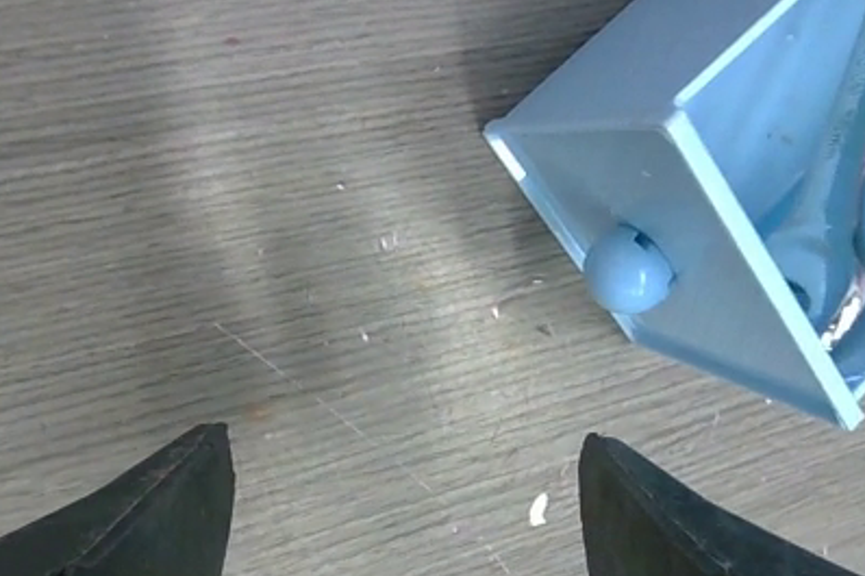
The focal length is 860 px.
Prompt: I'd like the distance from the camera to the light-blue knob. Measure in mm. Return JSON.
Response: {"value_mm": 174}

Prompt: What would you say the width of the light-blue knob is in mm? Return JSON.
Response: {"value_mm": 18}

